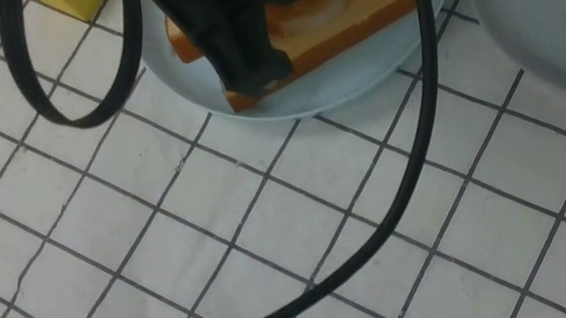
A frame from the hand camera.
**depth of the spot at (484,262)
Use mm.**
399 millimeters

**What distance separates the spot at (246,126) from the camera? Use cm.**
46.5 centimeters

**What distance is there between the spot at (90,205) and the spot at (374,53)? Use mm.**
174 millimeters

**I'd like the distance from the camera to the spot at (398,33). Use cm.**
45.2 centimeters

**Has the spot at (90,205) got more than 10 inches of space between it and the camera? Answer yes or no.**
Yes

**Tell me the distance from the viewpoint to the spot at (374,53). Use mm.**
453 millimeters

